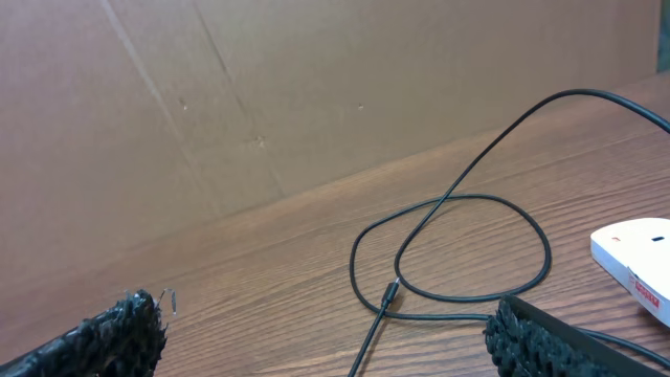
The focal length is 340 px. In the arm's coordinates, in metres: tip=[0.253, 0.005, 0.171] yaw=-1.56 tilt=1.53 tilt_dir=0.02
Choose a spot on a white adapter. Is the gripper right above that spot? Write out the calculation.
White adapter: at (631, 242)
Going straight down, the gripper lands: below the picture
Gap right in the picture ≈ 0.194 m
Gap up in the picture ≈ 0.151 m
Picture right, in the arm's axes = (cos(yaw), sin(yaw)) = (cos(-1.56), sin(-1.56)) = (0.011, -1.000)
Picture up, in the arm's axes = (-sin(yaw), cos(yaw)) = (1.000, 0.011)
Move = gap right × picture right + gap up × picture up = 0.194 × (0.011, -1.000) + 0.151 × (1.000, 0.011) = (0.153, -0.192) m
Goal = tip + move = (0.253, 0.005) + (0.153, -0.192) = (0.406, -0.187) m
Distance to move = √(0.153² + (-0.192)²) = 0.246 m
Lined up (within 0.02 m)? 0.246 ≥ 0.02, so no
